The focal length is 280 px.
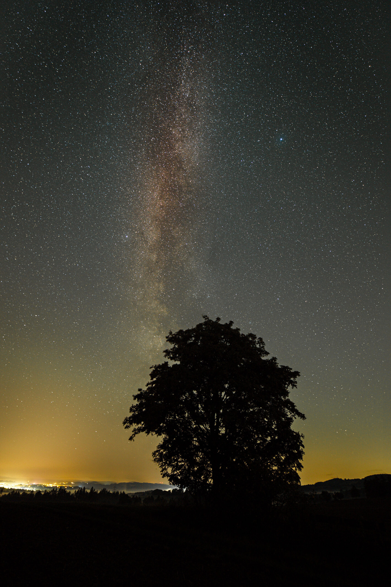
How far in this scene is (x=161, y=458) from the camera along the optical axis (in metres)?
15.7

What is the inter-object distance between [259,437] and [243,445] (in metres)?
1.00

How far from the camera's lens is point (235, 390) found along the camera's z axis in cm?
1645

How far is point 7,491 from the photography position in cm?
5025

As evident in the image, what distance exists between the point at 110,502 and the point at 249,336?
5379 centimetres

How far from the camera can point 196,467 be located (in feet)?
50.6

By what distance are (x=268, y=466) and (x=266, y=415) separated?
231 cm

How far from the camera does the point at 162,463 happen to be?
15.8 m

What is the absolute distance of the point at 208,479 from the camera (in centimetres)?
1521

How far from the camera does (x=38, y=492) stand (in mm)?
56938

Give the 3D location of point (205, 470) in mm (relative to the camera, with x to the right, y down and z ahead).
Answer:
(523, 9612, 15391)

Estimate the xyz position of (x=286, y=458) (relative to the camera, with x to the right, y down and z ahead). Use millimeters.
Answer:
(4831, 8746, 15016)

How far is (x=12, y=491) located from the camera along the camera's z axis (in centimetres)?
5003

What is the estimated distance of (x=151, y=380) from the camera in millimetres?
18406

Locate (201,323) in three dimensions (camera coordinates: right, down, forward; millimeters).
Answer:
(410, 2158, 20297)
